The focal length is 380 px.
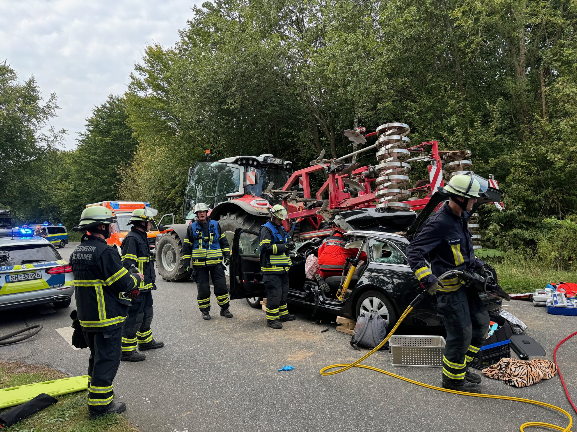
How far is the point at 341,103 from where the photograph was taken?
14227mm

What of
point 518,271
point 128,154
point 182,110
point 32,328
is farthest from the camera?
point 128,154

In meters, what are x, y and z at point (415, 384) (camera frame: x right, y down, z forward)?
(1.26, 1.67, 3.72)

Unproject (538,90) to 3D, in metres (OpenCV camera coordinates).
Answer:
(6.94, -3.49, 10.45)

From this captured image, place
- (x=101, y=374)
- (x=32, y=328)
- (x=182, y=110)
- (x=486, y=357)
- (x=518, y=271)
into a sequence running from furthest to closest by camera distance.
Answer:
(x=182, y=110) → (x=518, y=271) → (x=32, y=328) → (x=486, y=357) → (x=101, y=374)

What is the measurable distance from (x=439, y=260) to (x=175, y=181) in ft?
62.6

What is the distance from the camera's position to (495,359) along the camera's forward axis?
4043 mm

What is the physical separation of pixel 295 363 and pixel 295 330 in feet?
4.18

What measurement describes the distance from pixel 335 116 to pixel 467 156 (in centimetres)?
994

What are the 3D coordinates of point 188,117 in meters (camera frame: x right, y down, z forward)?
(-4.33, -4.26, 16.19)

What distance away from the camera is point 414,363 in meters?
4.17

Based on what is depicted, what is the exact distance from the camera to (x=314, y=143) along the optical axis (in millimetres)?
16844

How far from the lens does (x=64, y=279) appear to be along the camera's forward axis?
6.81 m

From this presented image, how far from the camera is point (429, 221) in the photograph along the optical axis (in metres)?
3.60

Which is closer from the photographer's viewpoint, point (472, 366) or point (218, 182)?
point (472, 366)

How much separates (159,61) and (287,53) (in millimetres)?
10097

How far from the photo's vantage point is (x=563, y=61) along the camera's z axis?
9.39m

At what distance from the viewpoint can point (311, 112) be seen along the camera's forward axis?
15.8 metres

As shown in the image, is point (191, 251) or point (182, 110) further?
point (182, 110)

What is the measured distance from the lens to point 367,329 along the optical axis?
4.68 meters

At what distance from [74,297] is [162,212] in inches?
567

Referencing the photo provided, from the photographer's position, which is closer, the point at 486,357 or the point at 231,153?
the point at 486,357

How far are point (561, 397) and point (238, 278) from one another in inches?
177
